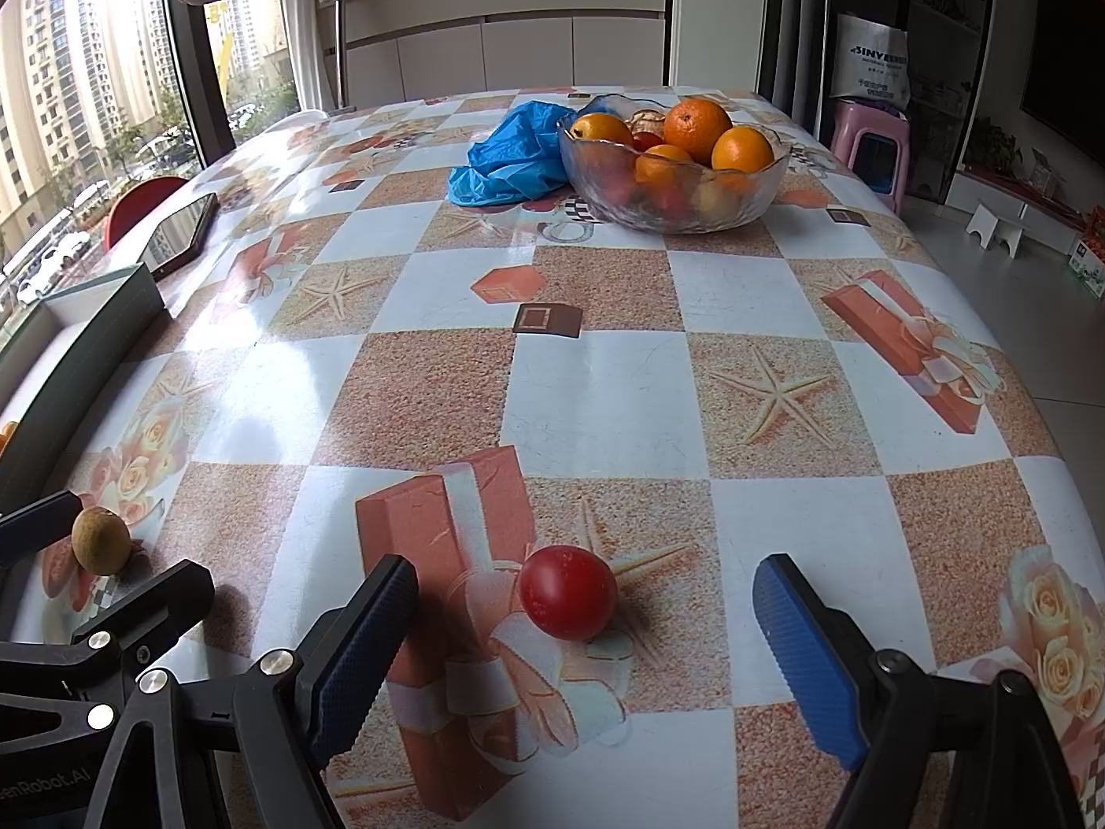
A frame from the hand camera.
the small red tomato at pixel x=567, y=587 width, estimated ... 0.9 inches.
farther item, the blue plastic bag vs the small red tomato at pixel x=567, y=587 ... The blue plastic bag.
